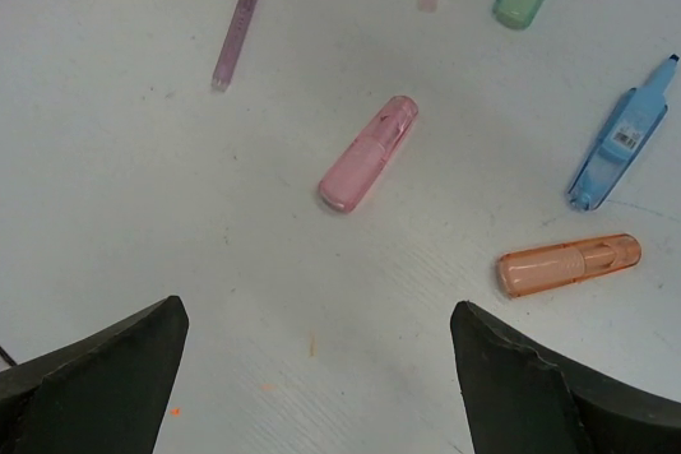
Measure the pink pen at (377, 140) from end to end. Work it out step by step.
True span ≈ 8.6 cm
Edge pixels: (330, 204), (409, 98)
Apparent span = √((409 − 330)² + (204 − 98)²) = 132 px
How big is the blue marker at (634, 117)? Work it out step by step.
True span ≈ 11.7 cm
Edge pixels: (574, 206), (677, 56)
Apparent span = √((677 − 574)² + (206 − 56)²) = 182 px
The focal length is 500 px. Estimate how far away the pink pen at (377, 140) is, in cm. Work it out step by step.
Distance = focal length × true span / apparent span = 500 × 8.6 / 132 = 32.6 cm
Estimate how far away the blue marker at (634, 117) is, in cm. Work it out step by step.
Distance = focal length × true span / apparent span = 500 × 11.7 / 182 = 32.1 cm
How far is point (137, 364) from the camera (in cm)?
11.5
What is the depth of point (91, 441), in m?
0.09
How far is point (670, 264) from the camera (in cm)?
30.3
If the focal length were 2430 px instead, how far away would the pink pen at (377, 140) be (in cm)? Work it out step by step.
Distance = focal length × true span / apparent span = 2430 × 8.6 / 132 = 158.3 cm
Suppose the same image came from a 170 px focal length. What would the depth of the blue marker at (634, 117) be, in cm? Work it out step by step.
Distance = focal length × true span / apparent span = 170 × 11.7 / 182 = 10.9 cm
